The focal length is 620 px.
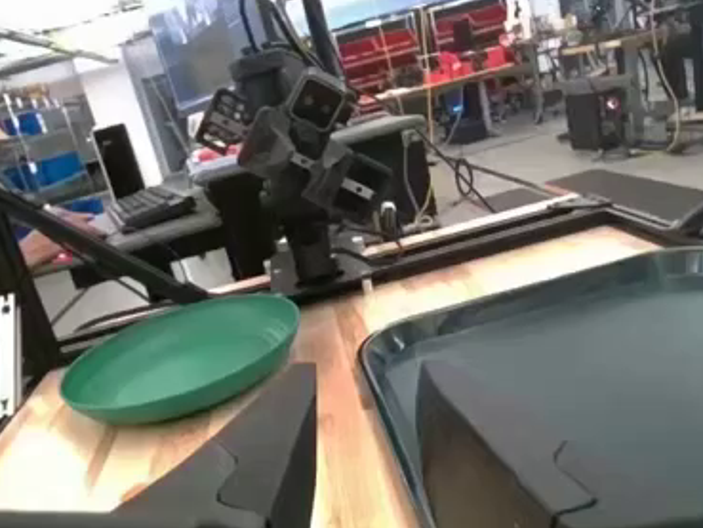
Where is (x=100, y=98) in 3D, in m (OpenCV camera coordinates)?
(-1.937, -1.270, 4.664)

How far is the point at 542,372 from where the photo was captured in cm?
51.3

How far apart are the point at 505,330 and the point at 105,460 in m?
0.39

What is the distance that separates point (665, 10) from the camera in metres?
5.04

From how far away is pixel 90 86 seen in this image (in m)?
4.63

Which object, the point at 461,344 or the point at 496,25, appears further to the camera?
the point at 496,25

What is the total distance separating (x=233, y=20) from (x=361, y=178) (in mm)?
734

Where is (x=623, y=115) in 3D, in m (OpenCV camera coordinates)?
(2.169, -1.187, 5.168)

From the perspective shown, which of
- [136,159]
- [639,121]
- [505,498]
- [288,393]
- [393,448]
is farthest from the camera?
[639,121]

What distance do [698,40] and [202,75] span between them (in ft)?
15.87

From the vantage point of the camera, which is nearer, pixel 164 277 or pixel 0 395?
pixel 0 395

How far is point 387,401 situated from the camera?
0.51m

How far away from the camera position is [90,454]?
1.813 ft

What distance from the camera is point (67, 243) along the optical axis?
0.77 m

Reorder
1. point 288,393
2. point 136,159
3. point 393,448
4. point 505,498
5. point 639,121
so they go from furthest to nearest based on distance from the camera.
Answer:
point 639,121, point 136,159, point 393,448, point 288,393, point 505,498

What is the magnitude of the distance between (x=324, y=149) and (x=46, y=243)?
505 mm

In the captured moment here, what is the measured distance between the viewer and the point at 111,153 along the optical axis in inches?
85.81

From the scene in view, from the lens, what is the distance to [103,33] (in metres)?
4.54

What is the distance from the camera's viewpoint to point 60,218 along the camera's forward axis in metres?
0.77

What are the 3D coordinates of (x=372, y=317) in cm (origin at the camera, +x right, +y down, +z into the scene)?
(2.2, 6.3, 72.7)

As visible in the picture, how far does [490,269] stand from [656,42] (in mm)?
5134

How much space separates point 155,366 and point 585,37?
5.38 metres

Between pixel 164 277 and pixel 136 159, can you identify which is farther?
pixel 136 159
